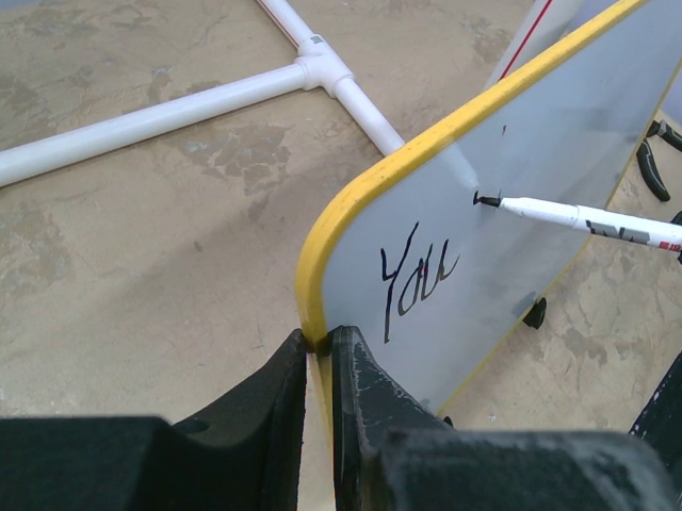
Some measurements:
**Question:** Kindly provide the distance between point (561, 155) and point (681, 433). (Unit: centimeters) A rough figure will do. Spell it out.
**Answer:** Thirty-five centimetres

**Question:** If I'm looking through this camera, how far away is point (681, 433)? (Unit: centimeters) A rough figure will do. Spell it out.
**Answer:** Forty-one centimetres

**Question:** What's the distance from my viewpoint to point (561, 155)? (Unit: centimeters) A rough figure will do. Spell it out.
**Answer:** Twenty-two centimetres

